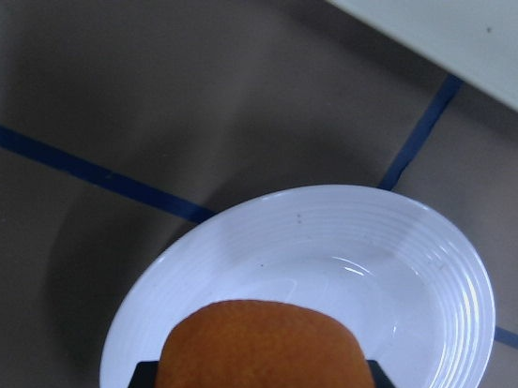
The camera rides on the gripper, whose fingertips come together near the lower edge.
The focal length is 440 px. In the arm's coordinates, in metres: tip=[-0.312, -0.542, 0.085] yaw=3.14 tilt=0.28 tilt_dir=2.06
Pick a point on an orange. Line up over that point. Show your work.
Orange: at (266, 375)
Going straight down, the gripper lands at: (224, 285)
Error right in the image ≈ 0.000 m
Error up in the image ≈ 0.021 m, after correcting for the viewing angle (in raw pixels, the point is below the landing spot)
Image right, in the arm's axes = (cos(yaw), sin(yaw)) = (cos(3.14), sin(3.14)) = (-1.000, 0.002)
Image up, in the arm's axes = (-sin(yaw), cos(yaw)) = (-0.002, -1.000)
Move = error right × image right + error up × image up = 0.000 × (-1.000, 0.002) + 0.021 × (-0.002, -1.000) = (0.000, -0.021) m
Target = tip + move = (-0.312, -0.542) + (0.000, -0.021) = (-0.312, -0.563) m
Distance to move = √(0.000² + (-0.021)²) = 0.021 m
Lined up before the move (within 0.02 m)? 0.021 ≥ 0.02, so no
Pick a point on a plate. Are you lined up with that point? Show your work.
Plate: at (366, 257)
Going straight down, the gripper lands at: (224, 285)
Error right in the image ≈ 0.079 m
Error up in the image ≈ 0.009 m
Image right, in the arm's axes = (cos(yaw), sin(yaw)) = (cos(3.14), sin(3.14)) = (-1.000, 0.002)
Image up, in the arm's axes = (-sin(yaw), cos(yaw)) = (-0.002, -1.000)
Move = error right × image right + error up × image up = 0.079 × (-1.000, 0.002) + 0.009 × (-0.002, -1.000) = (-0.079, -0.009) m
Target = tip + move = (-0.312, -0.542) + (-0.079, -0.009) = (-0.391, -0.551) m
Distance to move = √((-0.079)² + (-0.009)²) = 0.080 m
Lined up (within 0.02 m)? 0.080 ≥ 0.02, so no
